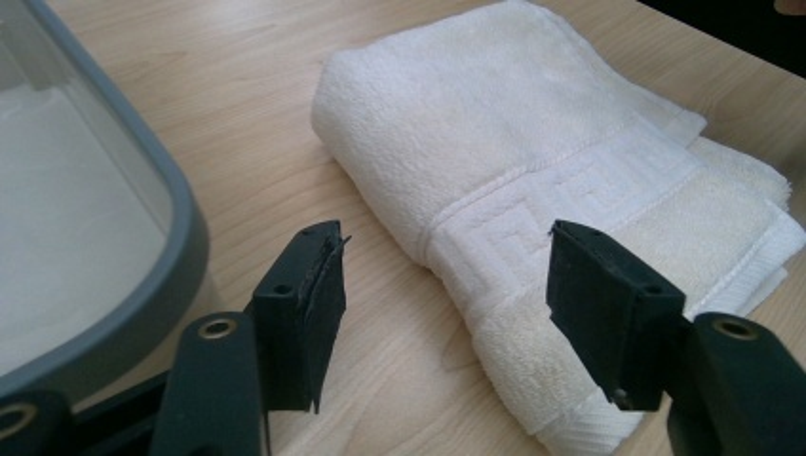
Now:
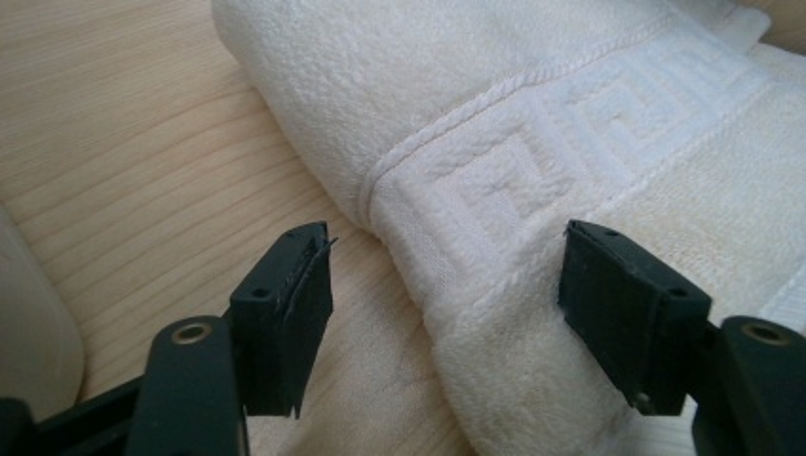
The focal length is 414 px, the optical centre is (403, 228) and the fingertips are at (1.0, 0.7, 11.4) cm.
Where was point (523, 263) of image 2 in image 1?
[530, 281]
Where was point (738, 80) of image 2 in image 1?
[677, 167]
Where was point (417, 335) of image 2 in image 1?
[455, 338]
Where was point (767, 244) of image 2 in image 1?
[683, 276]
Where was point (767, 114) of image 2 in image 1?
[695, 191]
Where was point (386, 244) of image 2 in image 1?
[439, 271]
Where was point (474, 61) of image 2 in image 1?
[494, 156]
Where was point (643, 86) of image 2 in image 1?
[608, 171]
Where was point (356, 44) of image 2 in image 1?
[418, 144]
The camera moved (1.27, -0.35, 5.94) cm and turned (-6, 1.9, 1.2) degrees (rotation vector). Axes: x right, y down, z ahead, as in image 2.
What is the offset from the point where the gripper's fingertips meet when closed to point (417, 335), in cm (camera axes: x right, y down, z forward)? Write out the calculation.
In image 1: (455, 338)
Lens distortion: small
With the camera's turn undone = (455, 338) rotated by (6, -1.9, -1.2) degrees = (442, 291)
Disparity in y = 291 - 335 = -44 px
Pixels from centre = 291 - 228 = 63 px
Depth = (focal length * move down - pixels from centre * move ahead) / disparity = (414 * (-0.35) - 63 * 5.94) / (-44) = (-144.9 - 374.22) / (-44) = -519.12 / (-44) = 11.8 cm
Right of the camera = (x - centre x) * depth / focal length = (417 - 403) * 11.8 / 414 = 0.4 cm
Down from the camera = (y - centre y) * depth / focal length = (335 - 228) * 11.8 / 414 = 3.0 cm
Offset = (right, down, depth) - fingertips = (0.4, 3.0, 11.8) - (1.0, 0.7, 11.4) = (-0.6, 2.3, 0.4) cm
Between the fingers? no
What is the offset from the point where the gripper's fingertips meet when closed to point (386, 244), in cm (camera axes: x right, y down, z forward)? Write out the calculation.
In image 1: (439, 271)
Lens distortion: small
With the camera's turn undone = (439, 271) rotated by (6, -1.9, -1.2) degrees = (425, 227)
Disparity in x = 425 - 386 = 39 px
Pixels from centre = 425 - 403 = 22 px
Depth = (focal length * move right - pixels from centre * move ahead) / disparity = (414 * 1.27 - 22 * 5.94) / 39 = (525.78 - 130.68) / 39 = 395.1 / 39 = 10.1 cm
Right of the camera = (x - centre x) * depth / focal length = (386 - 403) * 10.1 / 414 = -0.4 cm
Down from the camera = (y - centre y) * depth / focal length = (244 - 228) * 10.1 / 414 = 0.4 cm
Offset = (right, down, depth) - fingertips = (-0.4, 0.4, 10.1) - (1.0, 0.7, 11.4) = (-1.4, -0.3, -1.3) cm
Between the fingers? yes
